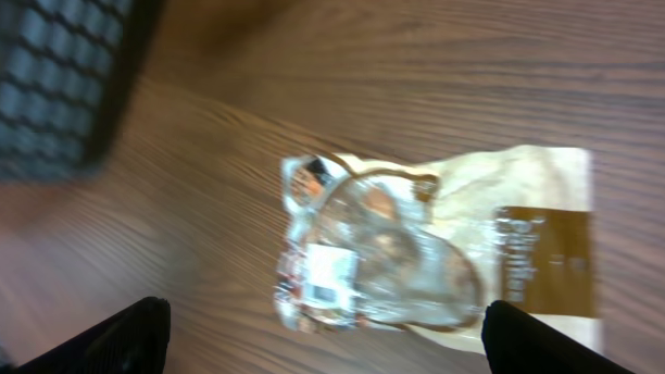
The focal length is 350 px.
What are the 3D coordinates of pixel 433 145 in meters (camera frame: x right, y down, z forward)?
(0.080, -0.033, 0.283)

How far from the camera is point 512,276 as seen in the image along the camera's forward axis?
0.813 ft

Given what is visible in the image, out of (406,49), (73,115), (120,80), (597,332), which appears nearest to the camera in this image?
(597,332)

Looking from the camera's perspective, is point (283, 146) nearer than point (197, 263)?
Yes

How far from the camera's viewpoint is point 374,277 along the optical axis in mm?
283

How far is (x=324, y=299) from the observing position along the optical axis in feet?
0.922

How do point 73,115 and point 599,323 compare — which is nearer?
point 599,323

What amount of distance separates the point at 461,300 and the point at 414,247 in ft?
0.166

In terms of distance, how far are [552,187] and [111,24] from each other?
47.5 centimetres

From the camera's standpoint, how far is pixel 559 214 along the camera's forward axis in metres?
0.240

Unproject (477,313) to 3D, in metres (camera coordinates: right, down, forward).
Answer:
(0.104, 0.091, 0.253)

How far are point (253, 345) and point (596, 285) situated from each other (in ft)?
0.903

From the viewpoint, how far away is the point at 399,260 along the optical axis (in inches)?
11.05

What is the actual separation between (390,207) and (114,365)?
0.777 ft

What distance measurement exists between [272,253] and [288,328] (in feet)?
0.224

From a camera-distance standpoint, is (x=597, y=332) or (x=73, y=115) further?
(x=73, y=115)

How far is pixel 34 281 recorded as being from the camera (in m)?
0.476

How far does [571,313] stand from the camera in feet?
0.759

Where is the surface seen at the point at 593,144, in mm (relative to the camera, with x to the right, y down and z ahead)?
(178, -29, 240)

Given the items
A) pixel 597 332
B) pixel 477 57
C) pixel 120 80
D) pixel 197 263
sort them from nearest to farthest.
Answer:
pixel 597 332
pixel 477 57
pixel 197 263
pixel 120 80

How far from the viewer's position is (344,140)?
315 millimetres

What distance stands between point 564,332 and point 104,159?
0.512m

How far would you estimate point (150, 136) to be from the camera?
1.374ft
